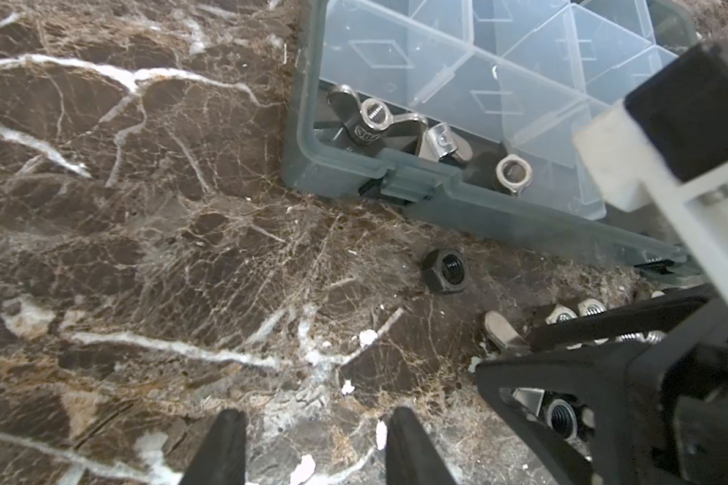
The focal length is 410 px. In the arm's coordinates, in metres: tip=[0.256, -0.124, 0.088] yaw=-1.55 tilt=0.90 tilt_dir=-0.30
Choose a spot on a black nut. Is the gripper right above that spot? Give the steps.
Black nut: at (447, 269)
Spot straight below the gripper: (234, 410)
Error right in the image ≈ 0.105 m
Error up in the image ≈ 0.061 m
Image right, in the arm's axes = (cos(yaw), sin(yaw)) = (cos(-1.55), sin(-1.55)) = (0.021, -1.000)
Image up, in the arm's axes = (-sin(yaw), cos(yaw)) = (1.000, 0.021)
Move = error right × image right + error up × image up = 0.105 × (0.021, -1.000) + 0.061 × (1.000, 0.021) = (0.063, -0.104) m
Goal = tip + move = (0.256, -0.124) + (0.063, -0.104) = (0.319, -0.228) m
Distance to move = √(0.063² + (-0.104)²) = 0.122 m
Lined up (within 0.02 m)? 0.122 ≥ 0.02, so no
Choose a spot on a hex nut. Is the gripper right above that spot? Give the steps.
Hex nut: at (511, 172)
Spot straight below the gripper: (234, 410)
Error right in the image ≈ 0.145 m
Error up in the image ≈ 0.113 m
Image right, in the arm's axes = (cos(yaw), sin(yaw)) = (cos(-1.55), sin(-1.55)) = (0.021, -1.000)
Image up, in the arm's axes = (-sin(yaw), cos(yaw)) = (1.000, 0.021)
Move = error right × image right + error up × image up = 0.145 × (0.021, -1.000) + 0.113 × (1.000, 0.021) = (0.116, -0.143) m
Goal = tip + move = (0.256, -0.124) + (0.116, -0.143) = (0.372, -0.267) m
Distance to move = √(0.116² + (-0.143)²) = 0.184 m
Lined up (within 0.02 m)? 0.184 ≥ 0.02, so no
